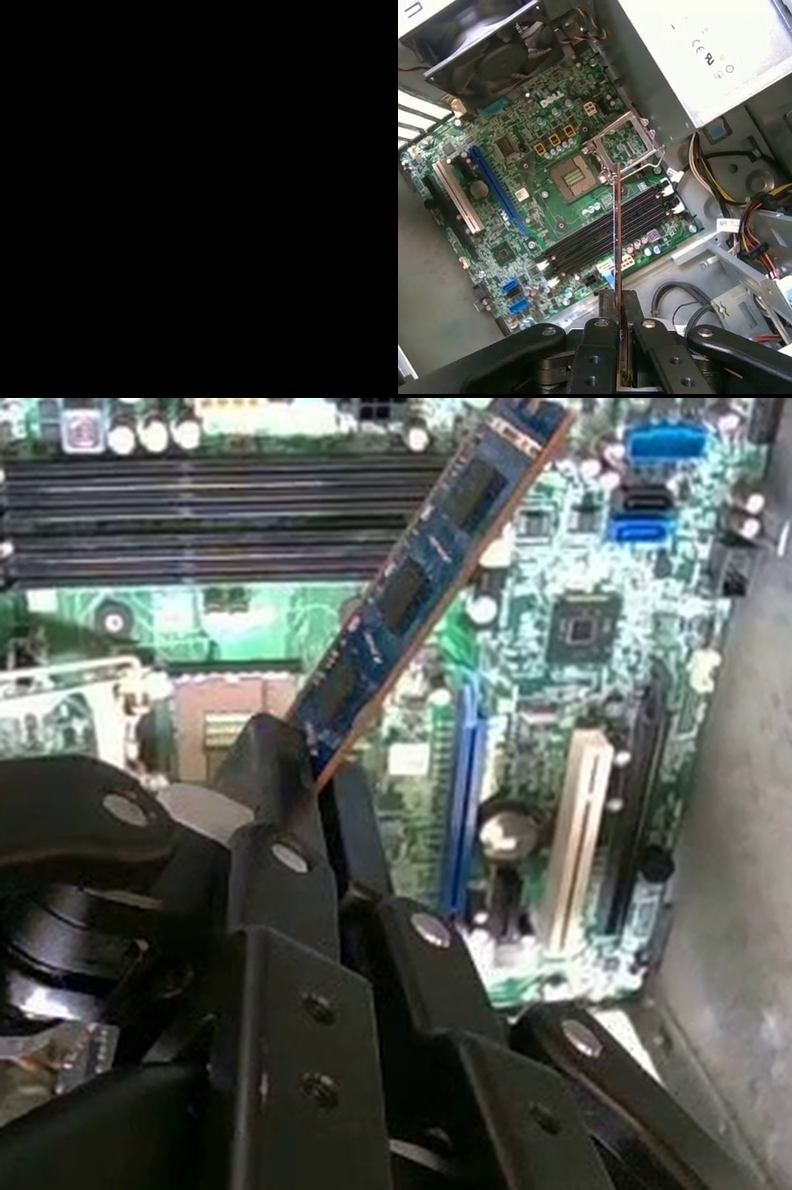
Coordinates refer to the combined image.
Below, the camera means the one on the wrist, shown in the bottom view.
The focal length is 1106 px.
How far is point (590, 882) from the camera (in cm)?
39.7
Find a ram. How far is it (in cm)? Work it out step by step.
Position in the image: (433, 577)
Endpoints: (307, 730), (543, 402)
Size in pixels = √((543 − 307)² + (730 − 402)²) = 404 px
True size ≈ 5.1 cm
Depth = focal length × true size ÷ size in pixels = 1106 × 5.1 ÷ 404 = 14.0 cm
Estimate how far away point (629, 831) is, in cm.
38.4
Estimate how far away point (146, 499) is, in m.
0.311
